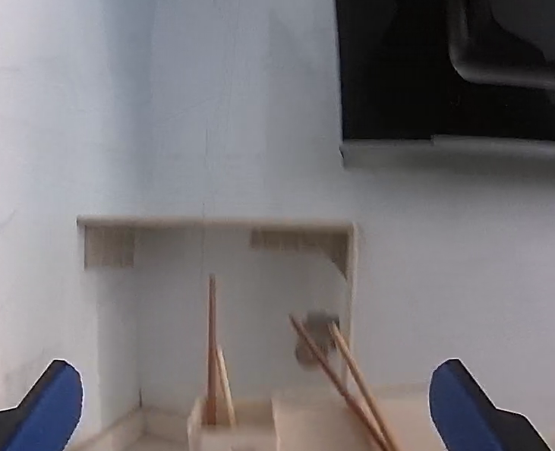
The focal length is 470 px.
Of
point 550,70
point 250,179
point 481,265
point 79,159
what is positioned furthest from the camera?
point 250,179

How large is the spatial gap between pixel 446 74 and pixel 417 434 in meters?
0.33

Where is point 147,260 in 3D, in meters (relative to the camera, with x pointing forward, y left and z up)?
(0.604, 0.173, -0.046)

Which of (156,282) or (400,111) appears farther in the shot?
(156,282)

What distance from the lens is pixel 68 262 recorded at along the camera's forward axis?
1.506ft

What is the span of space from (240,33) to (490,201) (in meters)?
0.39

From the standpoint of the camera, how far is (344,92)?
0.46 meters

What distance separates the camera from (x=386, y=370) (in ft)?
1.77

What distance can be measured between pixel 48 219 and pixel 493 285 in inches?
19.76

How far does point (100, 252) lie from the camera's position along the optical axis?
0.52 m

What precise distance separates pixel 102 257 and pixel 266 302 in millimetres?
208

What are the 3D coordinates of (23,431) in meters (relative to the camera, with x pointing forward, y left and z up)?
(0.076, 0.050, -0.041)

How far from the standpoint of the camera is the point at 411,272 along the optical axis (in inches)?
21.18

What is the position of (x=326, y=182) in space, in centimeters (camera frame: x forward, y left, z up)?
(56.2, -5.9, 5.2)

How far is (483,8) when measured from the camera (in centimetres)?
39.7

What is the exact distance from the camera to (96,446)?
48.2cm

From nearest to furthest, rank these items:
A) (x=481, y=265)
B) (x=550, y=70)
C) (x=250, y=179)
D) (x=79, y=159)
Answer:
(x=550, y=70) < (x=79, y=159) < (x=481, y=265) < (x=250, y=179)

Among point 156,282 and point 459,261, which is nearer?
point 459,261

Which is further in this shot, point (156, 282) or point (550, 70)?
point (156, 282)

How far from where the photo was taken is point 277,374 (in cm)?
56.8

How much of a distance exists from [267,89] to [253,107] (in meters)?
0.03

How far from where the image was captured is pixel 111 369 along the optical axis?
54.1cm

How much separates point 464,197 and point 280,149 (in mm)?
232
